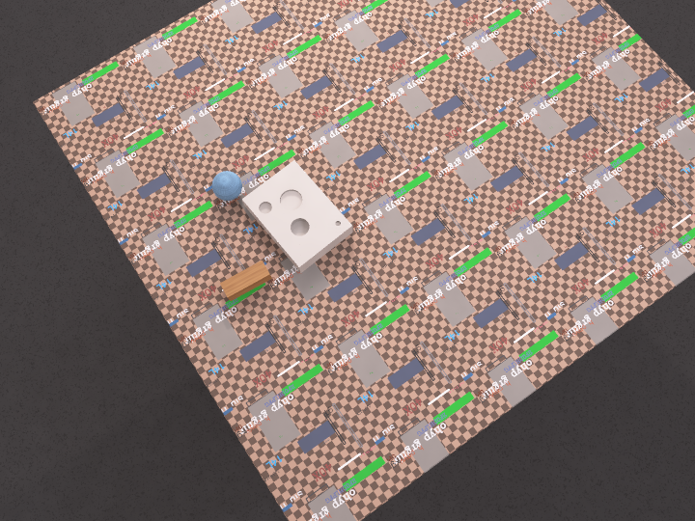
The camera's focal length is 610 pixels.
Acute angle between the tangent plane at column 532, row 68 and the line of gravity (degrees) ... 90
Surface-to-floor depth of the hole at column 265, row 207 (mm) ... 8
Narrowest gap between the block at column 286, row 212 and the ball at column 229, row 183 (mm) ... 16
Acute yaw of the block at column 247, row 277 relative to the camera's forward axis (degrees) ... 63
